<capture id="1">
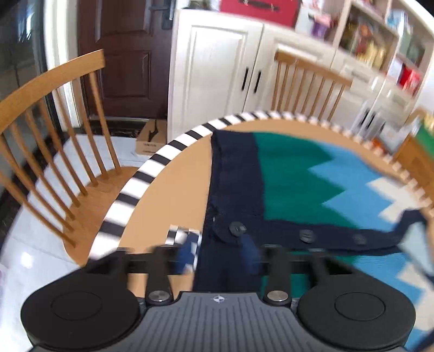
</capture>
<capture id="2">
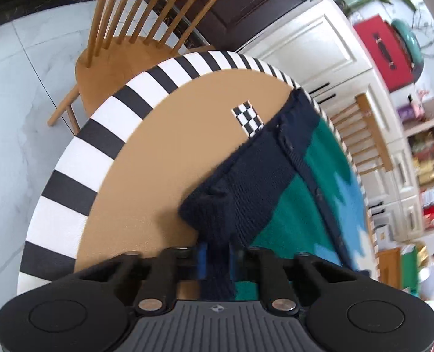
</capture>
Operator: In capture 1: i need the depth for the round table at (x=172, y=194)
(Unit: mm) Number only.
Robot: 264
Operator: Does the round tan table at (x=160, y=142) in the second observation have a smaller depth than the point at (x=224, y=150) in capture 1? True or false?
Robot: true
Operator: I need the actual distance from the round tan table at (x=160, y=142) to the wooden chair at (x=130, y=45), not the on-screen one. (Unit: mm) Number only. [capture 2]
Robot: 557
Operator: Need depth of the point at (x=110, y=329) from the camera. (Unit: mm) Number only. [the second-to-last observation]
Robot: 42
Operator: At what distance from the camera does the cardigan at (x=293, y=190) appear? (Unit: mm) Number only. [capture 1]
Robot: 311
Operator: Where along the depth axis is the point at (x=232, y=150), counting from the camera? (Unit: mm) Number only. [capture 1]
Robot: 343
